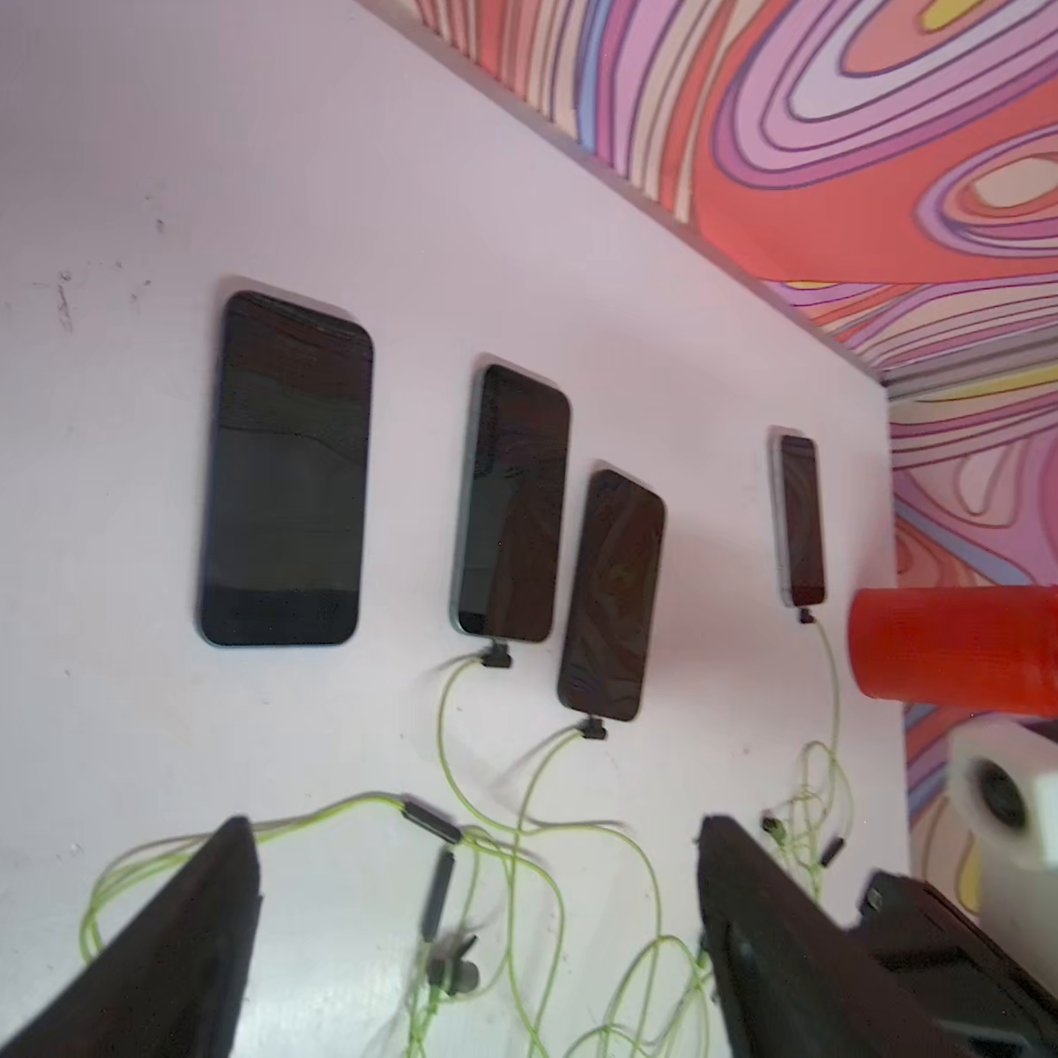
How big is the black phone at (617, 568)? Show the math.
Real size ≈ 14.9 cm
Edge pixels: (595, 715), (631, 480)
Apparent size = √((631 - 595)² + (715 - 480)²) = 238 px
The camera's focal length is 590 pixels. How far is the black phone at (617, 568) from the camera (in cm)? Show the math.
Distance = focal length × real size / apparent size = 590 × 14.9 / 238 = 36.9 cm
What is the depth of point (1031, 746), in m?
0.186
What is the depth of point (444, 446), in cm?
32.8
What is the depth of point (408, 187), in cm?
33.3
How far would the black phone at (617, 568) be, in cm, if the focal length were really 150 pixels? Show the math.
Distance = focal length × real size / apparent size = 150 × 14.9 / 238 = 9.4 cm
